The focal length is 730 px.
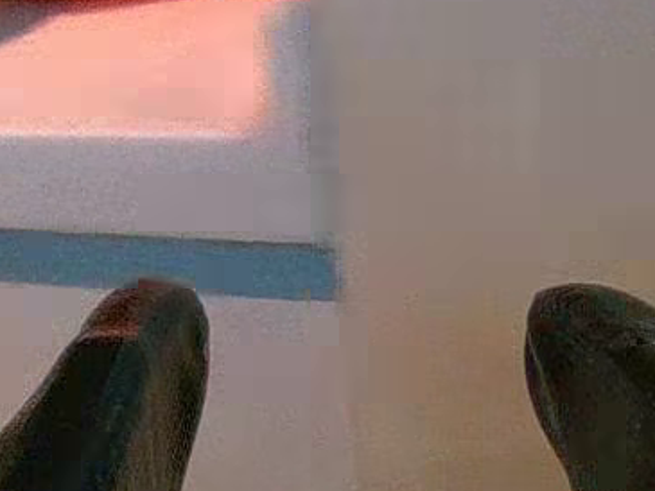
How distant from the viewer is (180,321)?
9.0 cm

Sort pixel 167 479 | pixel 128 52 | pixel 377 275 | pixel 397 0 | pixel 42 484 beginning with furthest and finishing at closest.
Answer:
pixel 128 52
pixel 377 275
pixel 397 0
pixel 167 479
pixel 42 484

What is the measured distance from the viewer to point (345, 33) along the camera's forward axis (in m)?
0.144

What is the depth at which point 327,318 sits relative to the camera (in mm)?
212

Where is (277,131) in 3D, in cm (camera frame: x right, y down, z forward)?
(-1.2, -2.6, 16.8)

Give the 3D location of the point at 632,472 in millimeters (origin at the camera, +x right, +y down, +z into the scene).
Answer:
(31, 23, 75)

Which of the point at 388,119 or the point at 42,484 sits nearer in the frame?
the point at 42,484

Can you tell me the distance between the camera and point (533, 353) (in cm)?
10.2

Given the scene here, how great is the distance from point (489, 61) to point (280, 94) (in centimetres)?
4.7

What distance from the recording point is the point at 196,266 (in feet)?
0.714

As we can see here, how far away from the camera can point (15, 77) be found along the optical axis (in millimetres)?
233

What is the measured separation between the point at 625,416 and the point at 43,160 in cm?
16.9

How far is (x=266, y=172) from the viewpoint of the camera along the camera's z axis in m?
0.177

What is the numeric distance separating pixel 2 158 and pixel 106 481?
165 mm

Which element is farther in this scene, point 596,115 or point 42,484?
point 596,115

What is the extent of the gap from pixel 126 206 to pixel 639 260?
13.1cm

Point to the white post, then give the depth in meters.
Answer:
(524,65), 0.136 meters

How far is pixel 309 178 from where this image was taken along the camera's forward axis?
6.80 inches
